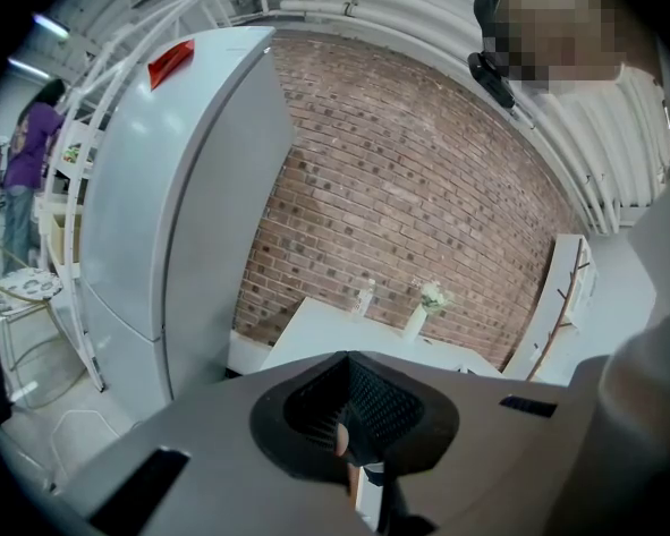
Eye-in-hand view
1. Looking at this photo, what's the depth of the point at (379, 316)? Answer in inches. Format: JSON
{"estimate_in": 35.6}
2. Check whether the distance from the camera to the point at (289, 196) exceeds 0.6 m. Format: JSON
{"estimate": true}
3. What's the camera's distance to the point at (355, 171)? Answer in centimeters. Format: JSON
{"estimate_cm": 79.2}
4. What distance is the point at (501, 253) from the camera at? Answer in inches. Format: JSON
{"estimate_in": 33.7}
